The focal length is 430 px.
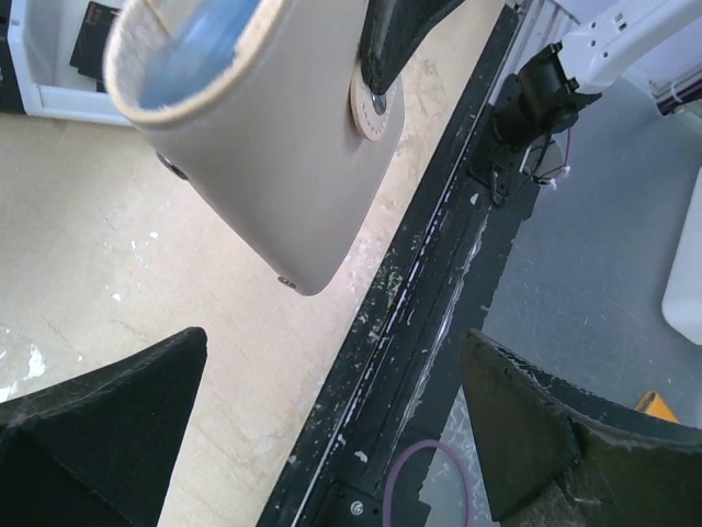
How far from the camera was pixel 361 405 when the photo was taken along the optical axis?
0.47m

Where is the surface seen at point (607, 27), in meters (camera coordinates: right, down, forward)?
(0.253, -0.241, 0.426)

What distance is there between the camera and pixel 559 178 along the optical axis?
634mm

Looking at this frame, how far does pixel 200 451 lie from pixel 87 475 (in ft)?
1.21

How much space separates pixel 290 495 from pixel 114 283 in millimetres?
275

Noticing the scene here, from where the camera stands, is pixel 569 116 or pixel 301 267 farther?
pixel 569 116

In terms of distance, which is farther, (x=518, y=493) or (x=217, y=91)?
(x=518, y=493)

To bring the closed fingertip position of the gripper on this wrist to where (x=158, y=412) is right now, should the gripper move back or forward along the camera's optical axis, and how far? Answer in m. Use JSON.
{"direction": "back", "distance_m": 0.037}

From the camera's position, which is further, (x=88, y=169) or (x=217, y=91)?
(x=88, y=169)

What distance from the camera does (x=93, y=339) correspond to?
0.40 metres

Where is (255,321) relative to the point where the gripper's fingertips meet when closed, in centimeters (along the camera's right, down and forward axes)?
(-10.0, 3.2, 30.6)

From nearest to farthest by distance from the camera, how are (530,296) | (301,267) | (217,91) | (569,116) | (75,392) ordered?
(217,91)
(75,392)
(301,267)
(569,116)
(530,296)

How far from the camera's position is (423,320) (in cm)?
51.4

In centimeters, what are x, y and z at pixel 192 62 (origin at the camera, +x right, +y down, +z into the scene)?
(-2.4, -3.0, 6.2)

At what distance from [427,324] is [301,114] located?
45.8 centimetres

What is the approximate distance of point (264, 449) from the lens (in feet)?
1.41

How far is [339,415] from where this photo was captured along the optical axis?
46.1 centimetres

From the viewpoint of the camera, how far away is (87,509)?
3.24 inches

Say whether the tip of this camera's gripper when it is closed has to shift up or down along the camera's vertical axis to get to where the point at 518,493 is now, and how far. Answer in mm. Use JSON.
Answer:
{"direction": "down", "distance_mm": 27}

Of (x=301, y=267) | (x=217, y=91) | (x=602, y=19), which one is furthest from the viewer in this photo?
(x=602, y=19)

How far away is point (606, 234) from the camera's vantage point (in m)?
0.64

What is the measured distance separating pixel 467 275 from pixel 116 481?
0.49 meters

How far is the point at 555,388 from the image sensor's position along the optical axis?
0.306 feet

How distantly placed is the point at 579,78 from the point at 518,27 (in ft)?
0.98

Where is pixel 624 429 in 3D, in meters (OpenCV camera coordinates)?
(0.042, 0.026, 0.067)

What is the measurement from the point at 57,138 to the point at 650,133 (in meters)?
0.87

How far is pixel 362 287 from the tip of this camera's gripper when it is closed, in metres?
0.35
